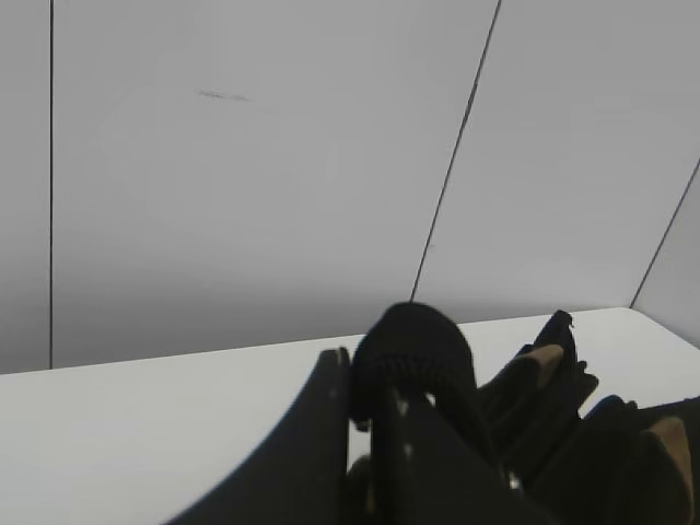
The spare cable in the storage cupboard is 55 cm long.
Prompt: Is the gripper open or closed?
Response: It's too dark and unclear in the photo to tell whether the gripper is open or closed.

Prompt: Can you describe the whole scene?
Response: A bare white surface stretches across the view, backed by pale grey panels with thin dark seams between them. Dark, blurry shapes with a few tan patches fill the lower middle and right. No other separate objects stand out on the white surface.

Prompt: From the camera, how far is the spot at pixel x=232, y=175? A rough figure will do. Reply in plain English.
Response: I'd say 0.56 m.

Prompt: How far is the grey panelled wall at x=273, y=164 from me, looking through this camera? A rough figure will do. Reply in plain English.
Response: 0.57 m from the camera.

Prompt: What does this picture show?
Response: It shows a dark gripper-like device in front of a white surface, with a plain grey panelled wall behind it.

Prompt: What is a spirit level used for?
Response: A spirit level is used to check whether a surface is perfectly horizontal or vertical.

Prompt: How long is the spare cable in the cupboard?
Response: The spare cable is 55 cm long.

